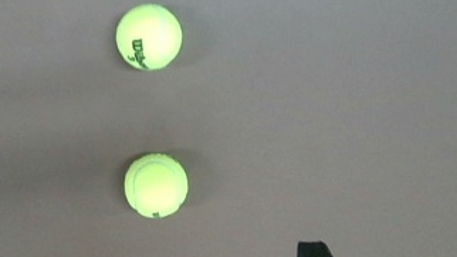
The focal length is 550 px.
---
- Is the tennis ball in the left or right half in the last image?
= left
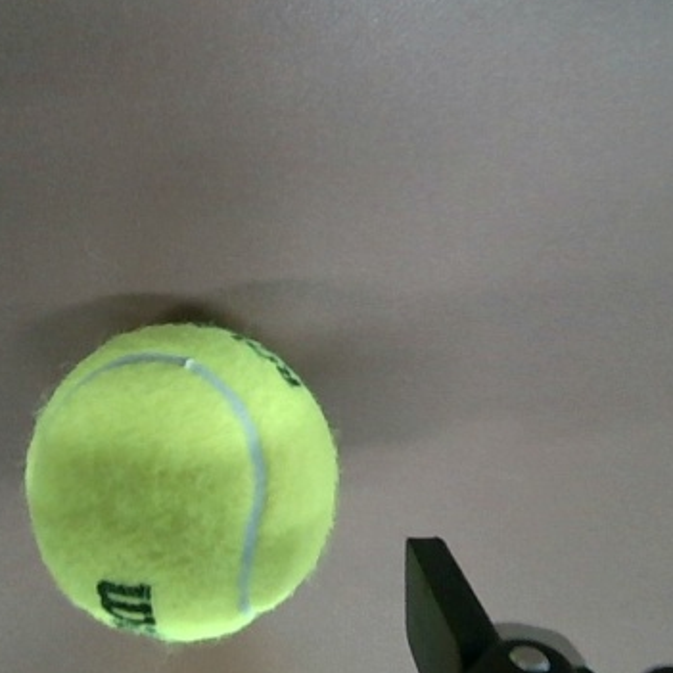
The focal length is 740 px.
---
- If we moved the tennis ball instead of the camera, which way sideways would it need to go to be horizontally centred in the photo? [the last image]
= right
